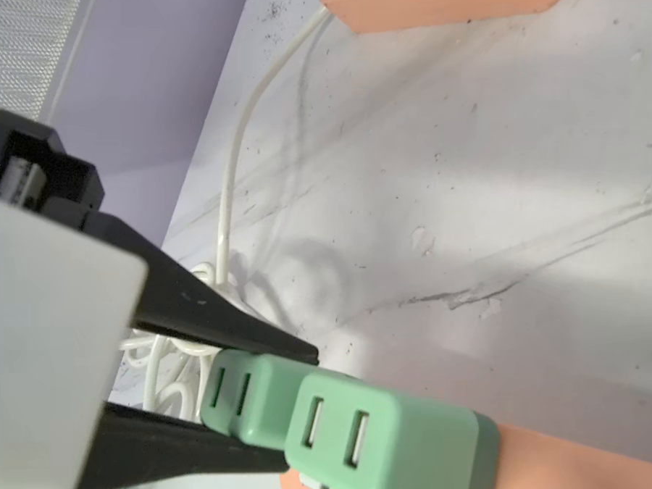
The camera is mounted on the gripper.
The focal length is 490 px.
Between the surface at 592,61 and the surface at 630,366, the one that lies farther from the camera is the surface at 592,61.
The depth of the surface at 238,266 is thirty-seven centimetres.
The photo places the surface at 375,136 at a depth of twenty-eight centimetres.
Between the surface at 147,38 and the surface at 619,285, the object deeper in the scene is the surface at 147,38.
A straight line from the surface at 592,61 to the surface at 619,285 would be eight centimetres long.
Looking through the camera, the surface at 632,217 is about fifteen centimetres away.
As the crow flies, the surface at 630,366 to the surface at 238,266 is twenty-eight centimetres.
